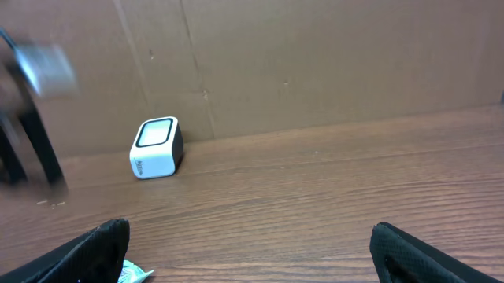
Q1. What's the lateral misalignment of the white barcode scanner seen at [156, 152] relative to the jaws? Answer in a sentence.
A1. The side offset from the fingertips to the white barcode scanner seen at [156, 152] works out to 0.187 metres to the left.

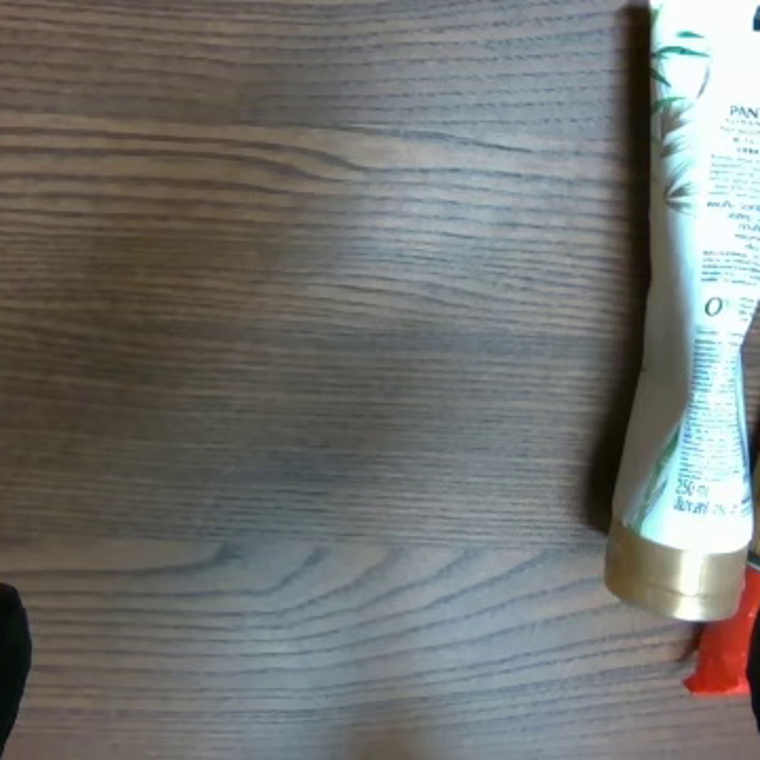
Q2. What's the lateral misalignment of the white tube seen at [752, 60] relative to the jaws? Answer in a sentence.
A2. The side offset from the fingertips to the white tube seen at [752, 60] works out to 0.123 metres to the right.

